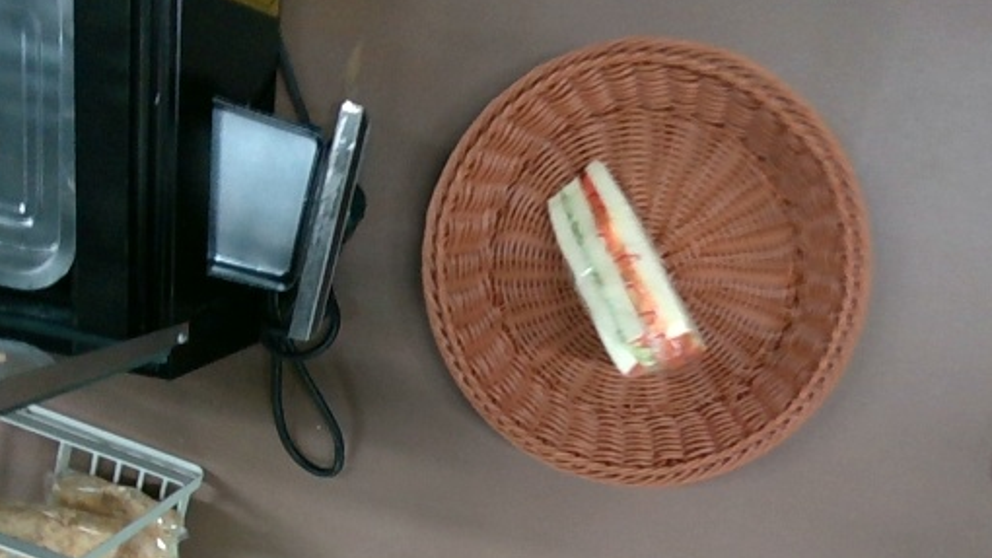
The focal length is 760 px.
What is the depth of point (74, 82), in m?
0.387
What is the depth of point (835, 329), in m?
0.496
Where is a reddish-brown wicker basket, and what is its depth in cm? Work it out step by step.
Position in the image: (742, 187)
Edge pixels: (646, 39), (646, 483)
Apparent span = 483 - 39 = 444 px
True span: about 28.9 cm
Depth = focal length * true span / apparent span = 760 * 28.9 / 444 = 49.5 cm
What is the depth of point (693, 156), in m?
0.509
